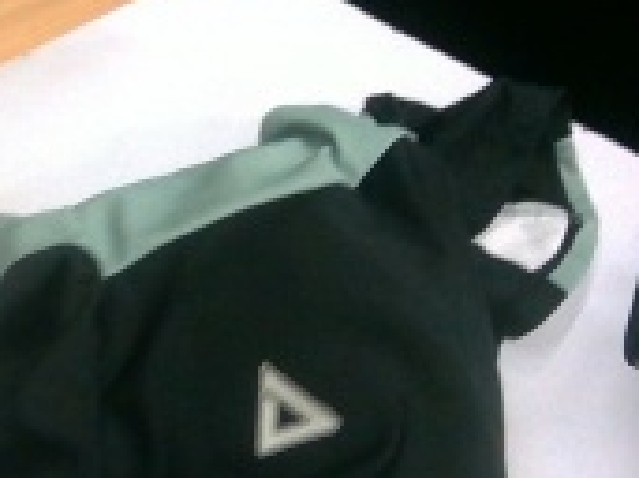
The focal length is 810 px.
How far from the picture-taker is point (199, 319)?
0.768ft

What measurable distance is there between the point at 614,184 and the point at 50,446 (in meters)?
0.351

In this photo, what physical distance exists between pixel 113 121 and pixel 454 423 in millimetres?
236

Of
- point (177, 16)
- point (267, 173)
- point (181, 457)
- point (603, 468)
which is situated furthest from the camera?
point (177, 16)

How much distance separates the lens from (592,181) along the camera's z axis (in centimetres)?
46.4

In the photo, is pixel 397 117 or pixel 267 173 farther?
pixel 397 117

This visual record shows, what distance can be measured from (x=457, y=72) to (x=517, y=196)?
113mm

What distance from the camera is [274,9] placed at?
0.503 meters

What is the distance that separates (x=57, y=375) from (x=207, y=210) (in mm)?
73

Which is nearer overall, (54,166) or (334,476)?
(334,476)

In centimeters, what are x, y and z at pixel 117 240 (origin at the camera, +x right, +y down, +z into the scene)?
(-6.4, 0.1, 25.3)

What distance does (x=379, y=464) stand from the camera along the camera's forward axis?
8.94 inches

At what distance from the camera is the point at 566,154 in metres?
0.439

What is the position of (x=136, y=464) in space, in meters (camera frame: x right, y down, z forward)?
(-0.049, 0.060, 0.215)

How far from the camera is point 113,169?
1.222 feet

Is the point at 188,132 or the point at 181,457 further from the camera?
the point at 188,132

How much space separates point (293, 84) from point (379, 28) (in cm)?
9.4

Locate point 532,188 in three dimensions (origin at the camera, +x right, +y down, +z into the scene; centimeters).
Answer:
(10.1, -2.6, 42.7)

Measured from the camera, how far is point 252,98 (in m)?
0.437

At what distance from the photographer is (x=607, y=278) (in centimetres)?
41.4

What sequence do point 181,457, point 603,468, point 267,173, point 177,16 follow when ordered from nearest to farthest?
point 181,457 < point 267,173 < point 603,468 < point 177,16

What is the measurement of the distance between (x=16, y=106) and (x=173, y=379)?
21.8 cm

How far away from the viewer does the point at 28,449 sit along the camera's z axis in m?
0.209
